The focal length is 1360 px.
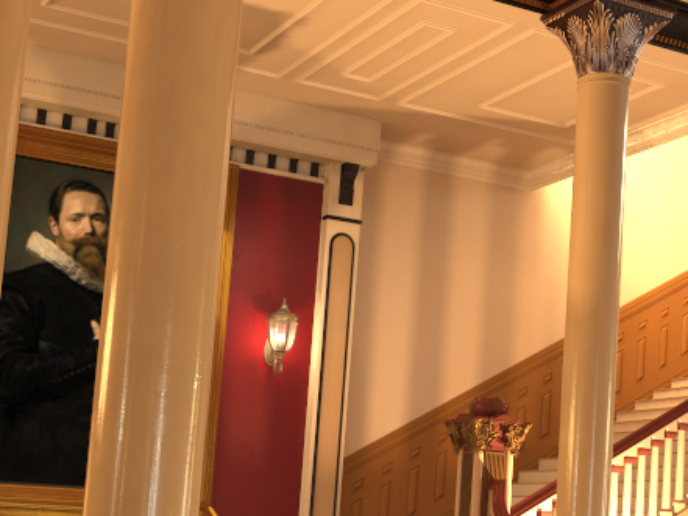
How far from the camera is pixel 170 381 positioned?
411 cm

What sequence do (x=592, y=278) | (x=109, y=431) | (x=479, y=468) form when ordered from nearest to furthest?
1. (x=109, y=431)
2. (x=592, y=278)
3. (x=479, y=468)

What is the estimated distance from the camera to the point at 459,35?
11.2 m

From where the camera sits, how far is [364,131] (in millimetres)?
13443

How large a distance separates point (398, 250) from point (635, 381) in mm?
3319

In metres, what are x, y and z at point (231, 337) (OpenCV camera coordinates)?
(-1.03, 0.77, 12.93)

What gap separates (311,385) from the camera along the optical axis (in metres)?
13.2

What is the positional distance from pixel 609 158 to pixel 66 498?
5.81 metres

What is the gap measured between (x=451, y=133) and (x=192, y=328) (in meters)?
9.82

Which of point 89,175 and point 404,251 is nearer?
point 89,175

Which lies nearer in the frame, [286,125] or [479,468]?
[479,468]

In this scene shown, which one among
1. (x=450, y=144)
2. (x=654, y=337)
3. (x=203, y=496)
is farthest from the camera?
(x=654, y=337)

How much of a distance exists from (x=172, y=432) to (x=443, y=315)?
10.3m

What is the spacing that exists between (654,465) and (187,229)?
7.12 m

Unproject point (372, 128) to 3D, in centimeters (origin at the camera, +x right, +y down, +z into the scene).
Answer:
(28, -125, 1349)

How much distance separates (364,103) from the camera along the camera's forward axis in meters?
13.1

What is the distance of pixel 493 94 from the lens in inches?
493

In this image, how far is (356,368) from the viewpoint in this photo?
13.7 metres

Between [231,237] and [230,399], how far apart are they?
1540mm

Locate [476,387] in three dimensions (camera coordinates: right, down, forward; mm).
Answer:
(1443, 1381, 14283)

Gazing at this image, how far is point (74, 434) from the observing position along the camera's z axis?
12.1m

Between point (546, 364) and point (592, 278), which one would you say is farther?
point (546, 364)

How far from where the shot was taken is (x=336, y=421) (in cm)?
1314
